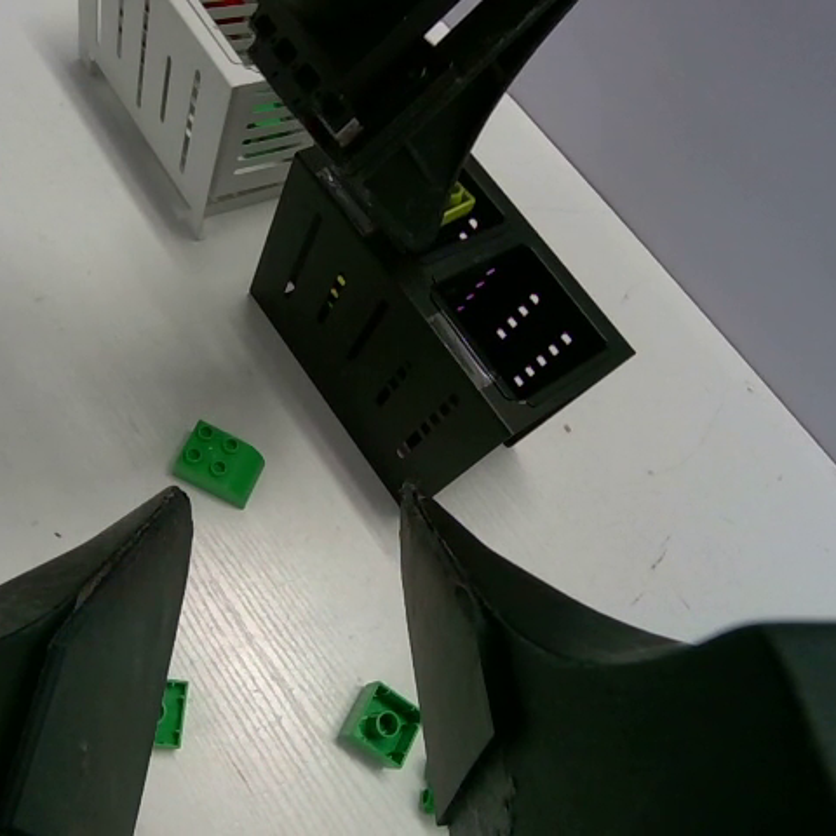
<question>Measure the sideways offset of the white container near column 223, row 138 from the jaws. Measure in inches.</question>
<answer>Left: 2.2 inches.</answer>
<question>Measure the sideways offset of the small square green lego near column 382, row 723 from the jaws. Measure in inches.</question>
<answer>Right: 1.5 inches.</answer>
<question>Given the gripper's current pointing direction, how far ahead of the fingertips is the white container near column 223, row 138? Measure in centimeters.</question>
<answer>Around 30.6 centimeters.</answer>
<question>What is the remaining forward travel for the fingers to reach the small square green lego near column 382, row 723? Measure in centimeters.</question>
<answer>Around 2.5 centimeters.</answer>
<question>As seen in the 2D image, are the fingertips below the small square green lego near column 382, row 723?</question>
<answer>No.</answer>
